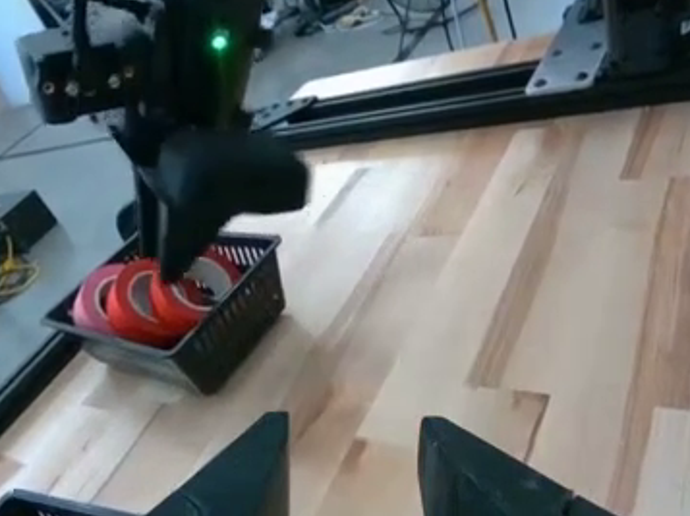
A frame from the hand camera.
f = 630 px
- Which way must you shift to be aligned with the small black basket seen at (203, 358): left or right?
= left
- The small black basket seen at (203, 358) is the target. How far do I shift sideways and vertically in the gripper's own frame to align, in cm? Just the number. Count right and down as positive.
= [-6.7, 8.9]
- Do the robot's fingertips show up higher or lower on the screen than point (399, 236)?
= lower
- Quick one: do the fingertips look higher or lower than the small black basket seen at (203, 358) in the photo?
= lower
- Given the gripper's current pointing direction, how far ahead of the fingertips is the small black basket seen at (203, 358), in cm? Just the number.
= 25.3
